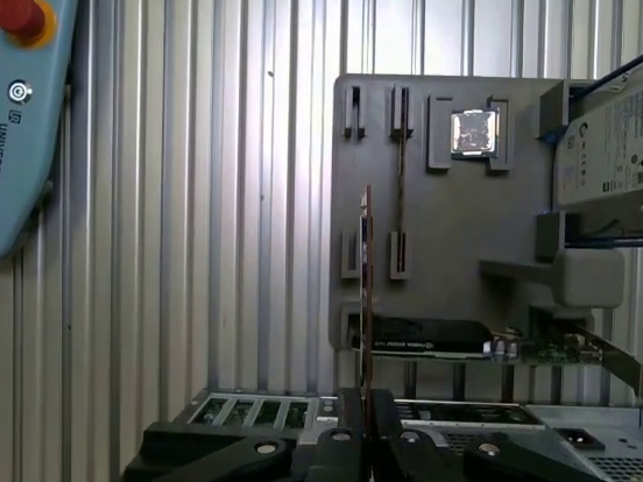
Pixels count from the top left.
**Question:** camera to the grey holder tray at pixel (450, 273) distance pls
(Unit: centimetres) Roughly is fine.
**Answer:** 35 centimetres.

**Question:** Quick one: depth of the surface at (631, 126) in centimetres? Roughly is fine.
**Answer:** 26 centimetres.

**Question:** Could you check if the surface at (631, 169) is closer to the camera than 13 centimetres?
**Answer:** No.

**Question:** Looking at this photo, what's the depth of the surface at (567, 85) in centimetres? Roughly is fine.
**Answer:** 32 centimetres.

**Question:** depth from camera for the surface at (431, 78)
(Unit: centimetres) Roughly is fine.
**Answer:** 36 centimetres.

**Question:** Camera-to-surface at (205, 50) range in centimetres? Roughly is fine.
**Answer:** 37 centimetres.

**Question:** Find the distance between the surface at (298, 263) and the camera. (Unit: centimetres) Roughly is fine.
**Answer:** 36 centimetres.

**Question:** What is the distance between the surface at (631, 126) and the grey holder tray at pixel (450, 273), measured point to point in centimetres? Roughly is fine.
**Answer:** 15 centimetres.

